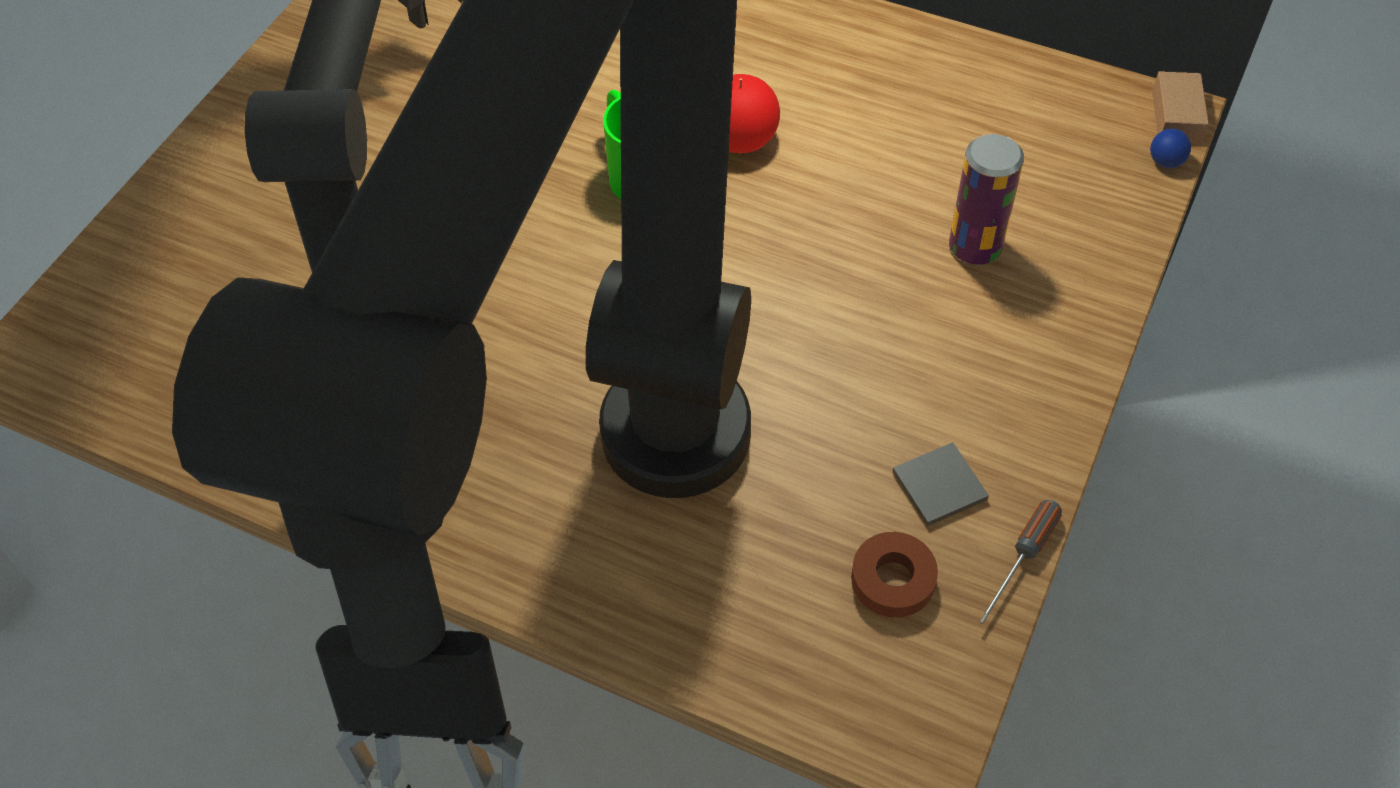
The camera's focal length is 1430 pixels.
Q1. Which sits further from the lens, the ball at <1170, 148> or the spot at <82, 592>?
A1. the spot at <82, 592>

Q2. What's the depth of the screwdriver at <1032, 539> in this frame?
A2. 4.0 feet

Q3. Can you tell if the spot at <1194, 553> is more than 20 feet away from the camera?
A3. no

Q4. What's the z-distance of the box at <1181, 104> from the camera?
A4. 4.9 feet

Q5. If you stretched a string from the spot at <900, 606> straight to the screwdriver at <1032, 539>, how long would it be?
A5. 0.4 feet

